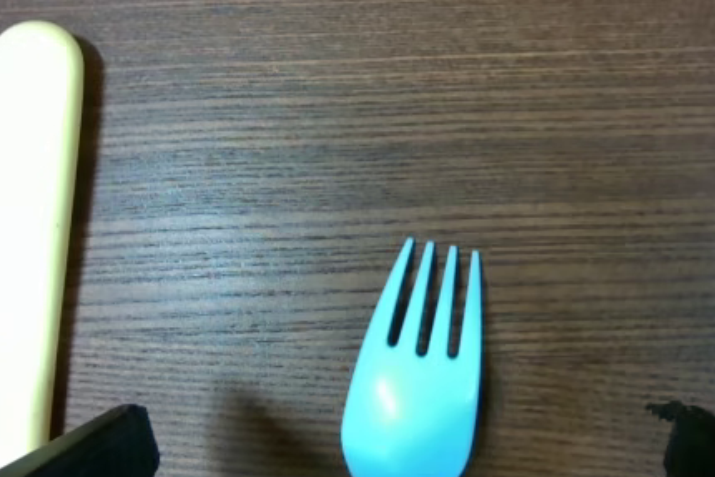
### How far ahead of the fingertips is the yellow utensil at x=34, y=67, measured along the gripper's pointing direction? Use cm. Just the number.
5.7

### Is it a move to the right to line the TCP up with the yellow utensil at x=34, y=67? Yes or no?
no

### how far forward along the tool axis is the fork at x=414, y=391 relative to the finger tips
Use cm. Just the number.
1.4

